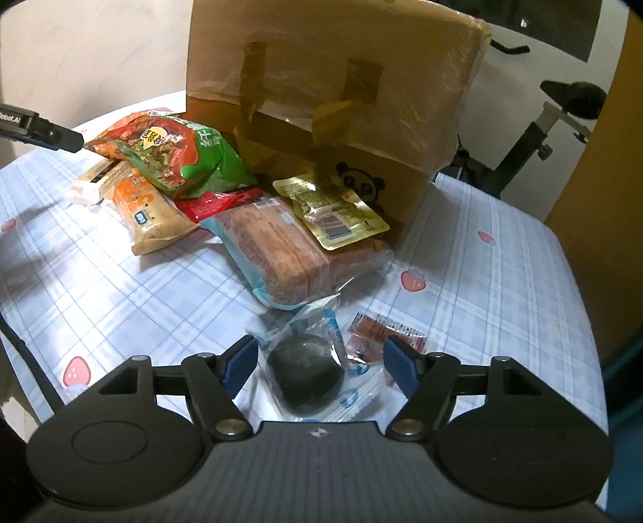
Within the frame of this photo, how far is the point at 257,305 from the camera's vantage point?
0.196 meters

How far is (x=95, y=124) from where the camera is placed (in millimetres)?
393

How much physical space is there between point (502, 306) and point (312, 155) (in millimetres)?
218

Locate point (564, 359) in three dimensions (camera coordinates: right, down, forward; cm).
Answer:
(23.2, 8.7, 20.8)

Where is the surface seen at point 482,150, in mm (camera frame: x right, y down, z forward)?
(684, -500, 1086)

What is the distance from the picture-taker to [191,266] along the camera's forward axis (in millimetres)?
207

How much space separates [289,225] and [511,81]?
48.34 inches

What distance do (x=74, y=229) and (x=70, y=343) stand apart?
13.2cm

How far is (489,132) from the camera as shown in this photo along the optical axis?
3.356 ft

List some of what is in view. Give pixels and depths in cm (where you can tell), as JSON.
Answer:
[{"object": "green bag", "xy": [181, 157], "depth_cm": 19.8}, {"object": "large biscuit pack", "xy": [289, 254], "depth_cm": 18.4}, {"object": "small red sachet", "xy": [382, 334]}, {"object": "dark round cake", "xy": [308, 376]}, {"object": "yellow pouch", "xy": [334, 209], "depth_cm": 21.6}, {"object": "box", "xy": [342, 81], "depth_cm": 19.2}]

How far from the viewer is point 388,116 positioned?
0.193 m

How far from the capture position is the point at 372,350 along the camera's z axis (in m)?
0.185

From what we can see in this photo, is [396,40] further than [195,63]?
No

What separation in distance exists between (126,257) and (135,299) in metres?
0.047

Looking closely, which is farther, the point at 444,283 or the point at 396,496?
the point at 444,283

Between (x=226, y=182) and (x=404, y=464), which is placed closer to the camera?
(x=404, y=464)

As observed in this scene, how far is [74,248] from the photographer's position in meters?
0.197

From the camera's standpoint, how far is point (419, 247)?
0.927ft
